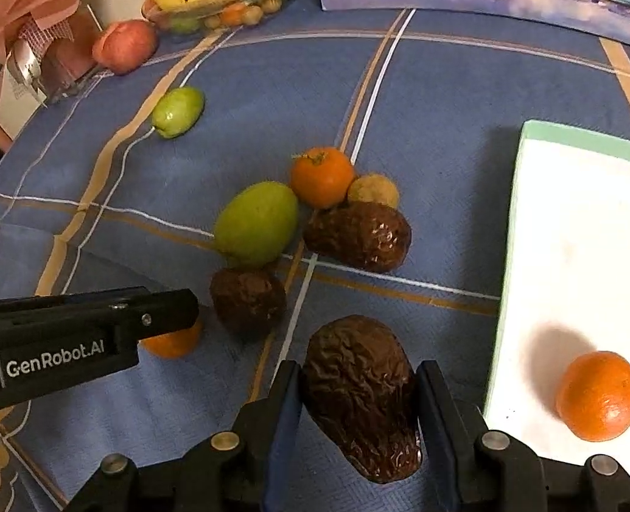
The surface at (304, 169) is it farther from camera than the surface at (478, 61)? Reply YES or NO. -> NO
Give me the direct distance from the surface at (159, 8) to the surface at (478, 61). Tell me briefly. -> About 15.3 inches apart.
What's the distance from my viewpoint to the surface at (136, 73)? Tell me briefly. -> Roughly 15.8 inches from the viewpoint.
